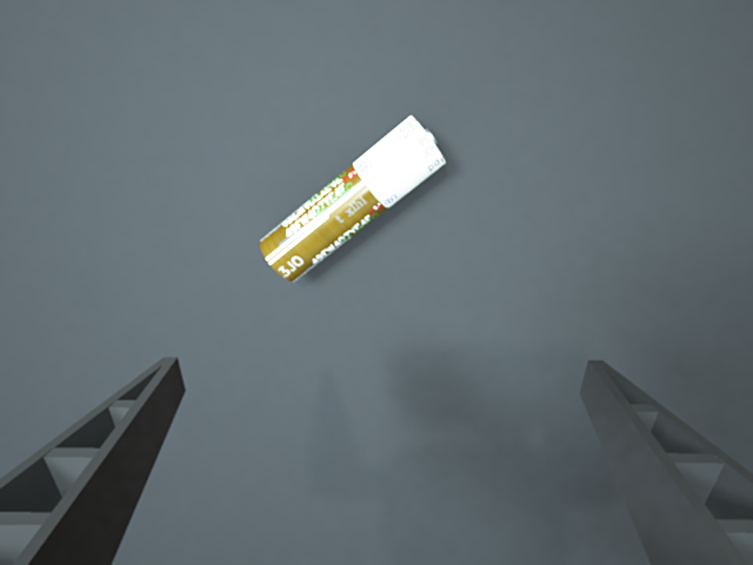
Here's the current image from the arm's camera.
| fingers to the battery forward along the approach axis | 0.08 metres. |
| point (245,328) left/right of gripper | Left. |
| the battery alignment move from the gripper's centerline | Left: 0.01 metres and up: 0.01 metres. |
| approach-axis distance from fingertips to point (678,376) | 0.07 metres. |
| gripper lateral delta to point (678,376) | Right: 0.11 metres. |
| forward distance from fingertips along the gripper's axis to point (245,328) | 0.08 metres. |
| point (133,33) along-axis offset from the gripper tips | 0.11 metres. |
